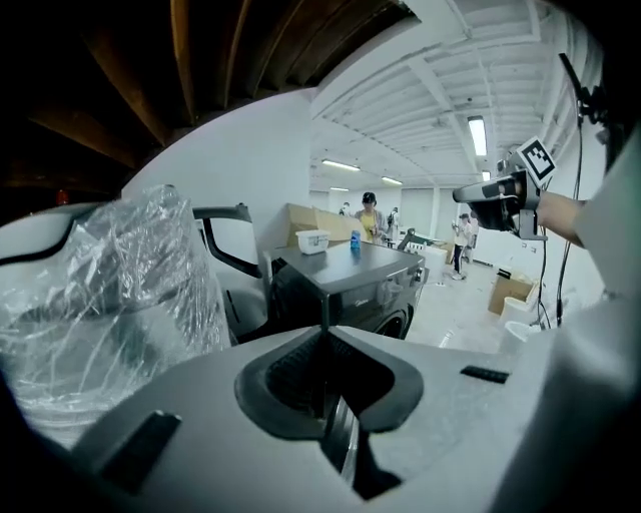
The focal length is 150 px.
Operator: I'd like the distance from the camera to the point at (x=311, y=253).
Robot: 0.66 metres
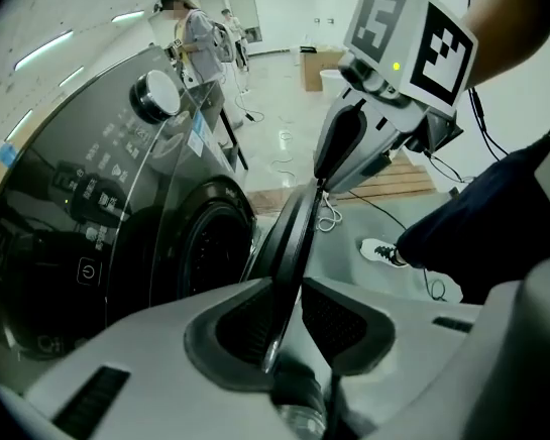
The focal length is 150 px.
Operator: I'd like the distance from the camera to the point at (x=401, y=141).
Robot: 0.09 metres
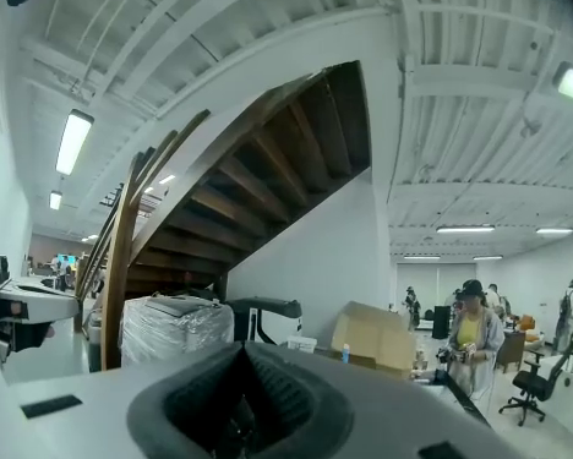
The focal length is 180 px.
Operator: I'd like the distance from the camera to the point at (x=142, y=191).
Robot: 1.24 metres
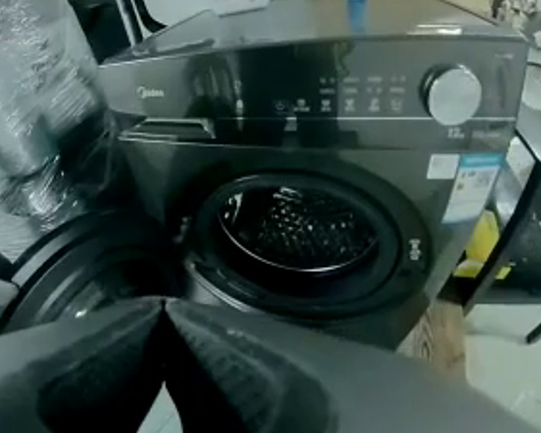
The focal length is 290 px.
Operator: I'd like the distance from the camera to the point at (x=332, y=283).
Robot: 0.69 metres
